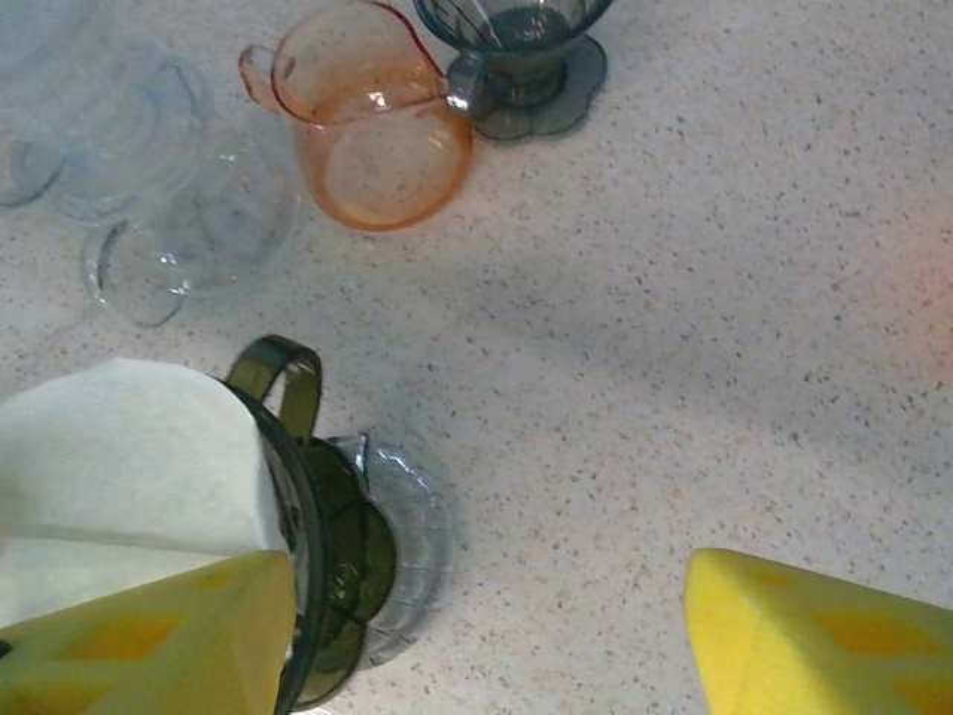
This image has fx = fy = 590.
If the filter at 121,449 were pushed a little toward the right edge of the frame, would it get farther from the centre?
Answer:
no
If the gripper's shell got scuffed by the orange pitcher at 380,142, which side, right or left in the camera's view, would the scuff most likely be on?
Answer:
left
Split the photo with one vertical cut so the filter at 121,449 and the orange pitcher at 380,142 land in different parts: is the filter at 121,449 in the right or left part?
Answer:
left
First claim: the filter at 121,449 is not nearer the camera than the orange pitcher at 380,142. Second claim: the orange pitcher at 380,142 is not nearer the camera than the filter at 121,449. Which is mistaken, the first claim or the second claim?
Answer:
the first claim
